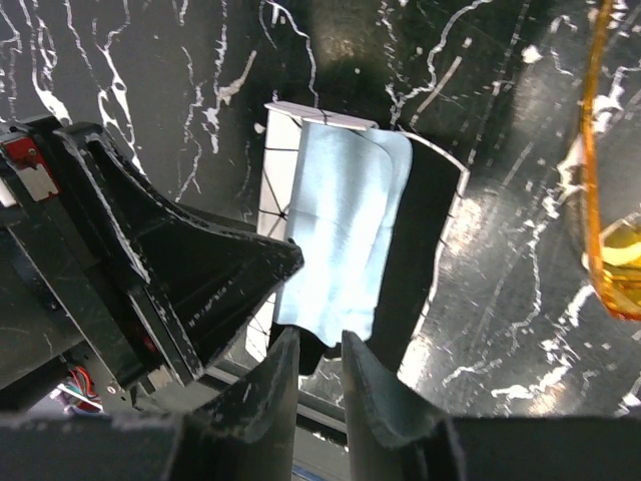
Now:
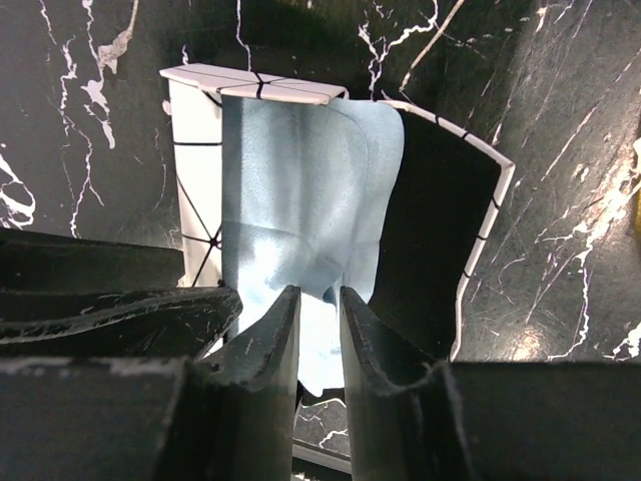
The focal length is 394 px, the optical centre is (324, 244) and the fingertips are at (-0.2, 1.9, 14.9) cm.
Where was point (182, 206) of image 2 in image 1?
[263, 190]
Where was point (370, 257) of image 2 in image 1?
[385, 237]
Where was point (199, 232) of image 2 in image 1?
[273, 208]
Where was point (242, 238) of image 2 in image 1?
[299, 222]
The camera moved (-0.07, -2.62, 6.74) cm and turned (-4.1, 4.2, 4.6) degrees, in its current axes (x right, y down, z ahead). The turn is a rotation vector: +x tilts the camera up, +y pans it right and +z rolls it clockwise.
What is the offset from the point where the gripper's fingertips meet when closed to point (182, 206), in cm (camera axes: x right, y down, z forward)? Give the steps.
Match in image 1: (263, 190)
Lens distortion: small
Corrected for the turn = (263, 190) rotated by (4.1, -4.2, -4.6) degrees = (227, 166)
Shift in x = 227 - 182 = 45 px
Pixels from centre = 227 - 324 = -97 px
Depth = (focal length × move right - pixels from centre × move ahead) / shift = (394 × (-0.07) - (-97) × 6.74) / 45 = (-27.58 - (-653.78)) / 45 = 626.2 / 45 = 13.9 cm
Right of the camera = (x - centre x) × depth / focal length = (182 - 324) × 13.9 / 394 = -5.0 cm
Down from the camera = (y - centre y) × depth / focal length = (206 - 244) × 13.9 / 394 = -1.3 cm
Offset = (right, down, depth) - fingertips = (-5.0, -1.3, 13.9) - (-0.2, 1.9, 14.9) = (-4.8, -3.2, -1.0) cm
Between the fingers? no
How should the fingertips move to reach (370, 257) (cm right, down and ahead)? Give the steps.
Match in image 1: (385, 237)
Lens distortion: small
Corrected for the turn = (385, 237) rotated by (4.1, -4.2, -4.6) degrees = (354, 205)
Shift in y = 205 - 257 = -52 px
Pixels from centre = 205 - 244 = -39 px
Depth = (focal length × move down - pixels from centre × move ahead) / shift = (394 × (-2.62) - (-39) × 6.74) / (-52) = (-1032.28 - (-262.86)) / (-52) = -769.42 / (-52) = 14.8 cm
Right of the camera = (x - centre x) × depth / focal length = (370 - 324) × 14.8 / 394 = 1.7 cm
Down from the camera = (y - centre y) × depth / focal length = (257 - 244) × 14.8 / 394 = 0.5 cm
Offset = (right, down, depth) - fingertips = (1.7, 0.5, 14.8) - (-0.2, 1.9, 14.9) = (1.9, -1.4, -0.1) cm
Between the fingers? maybe
